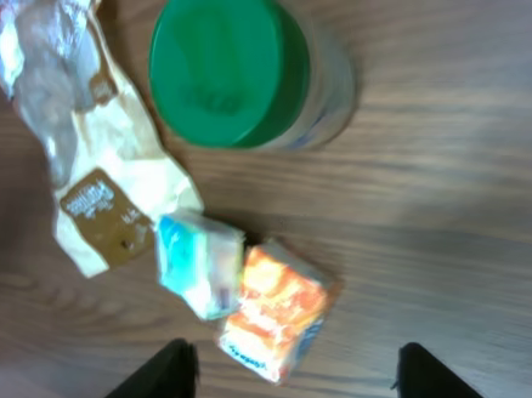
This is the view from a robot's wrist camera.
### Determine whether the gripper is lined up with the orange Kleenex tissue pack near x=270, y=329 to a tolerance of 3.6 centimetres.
No

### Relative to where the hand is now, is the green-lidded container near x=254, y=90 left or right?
left

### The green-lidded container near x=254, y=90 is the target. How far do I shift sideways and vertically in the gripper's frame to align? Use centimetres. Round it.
left 2, up 5

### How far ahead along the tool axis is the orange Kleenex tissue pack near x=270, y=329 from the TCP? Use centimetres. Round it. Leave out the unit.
11

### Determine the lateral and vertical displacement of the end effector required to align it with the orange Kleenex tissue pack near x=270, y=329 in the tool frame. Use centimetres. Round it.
left 2, down 8

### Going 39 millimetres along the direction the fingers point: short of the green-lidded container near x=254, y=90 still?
Yes

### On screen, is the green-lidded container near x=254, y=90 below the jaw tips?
No

